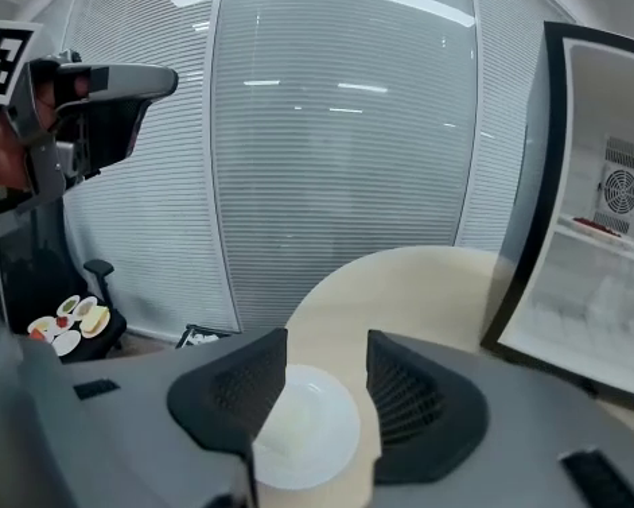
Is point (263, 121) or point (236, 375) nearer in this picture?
point (236, 375)

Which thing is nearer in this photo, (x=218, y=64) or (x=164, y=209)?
(x=218, y=64)

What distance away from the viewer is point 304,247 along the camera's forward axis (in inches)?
35.39

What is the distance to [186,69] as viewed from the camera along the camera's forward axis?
553mm

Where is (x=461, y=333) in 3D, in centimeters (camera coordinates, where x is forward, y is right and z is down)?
(33.3, 27.6, 16.1)

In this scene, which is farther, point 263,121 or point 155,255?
point 155,255

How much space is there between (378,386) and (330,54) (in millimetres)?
933

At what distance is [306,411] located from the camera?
0.213m

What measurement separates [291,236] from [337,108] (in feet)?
1.812

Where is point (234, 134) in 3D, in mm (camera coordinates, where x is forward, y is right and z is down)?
(688, -327, -460)

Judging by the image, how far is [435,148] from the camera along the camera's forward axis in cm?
70.4

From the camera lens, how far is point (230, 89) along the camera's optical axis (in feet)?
2.000

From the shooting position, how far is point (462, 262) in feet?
1.935

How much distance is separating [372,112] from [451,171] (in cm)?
43.7

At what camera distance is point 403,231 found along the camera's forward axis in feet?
2.839

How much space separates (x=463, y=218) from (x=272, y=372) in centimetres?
105.0

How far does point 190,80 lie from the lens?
576 millimetres
